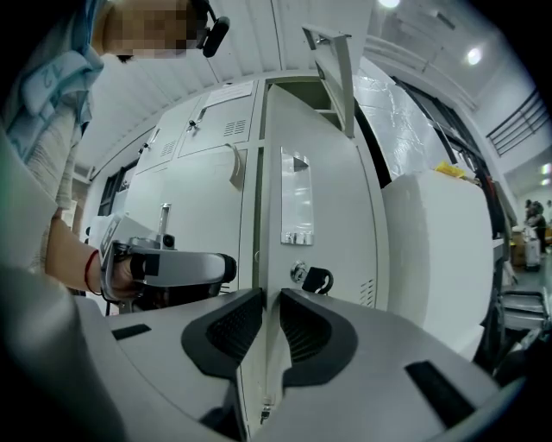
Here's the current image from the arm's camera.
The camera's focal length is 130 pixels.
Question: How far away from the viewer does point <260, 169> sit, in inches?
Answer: 11.6 in

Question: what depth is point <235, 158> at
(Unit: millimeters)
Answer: 288 mm

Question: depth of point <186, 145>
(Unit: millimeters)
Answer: 356 mm

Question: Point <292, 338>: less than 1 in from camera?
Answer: no

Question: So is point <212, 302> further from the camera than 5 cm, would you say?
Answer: yes

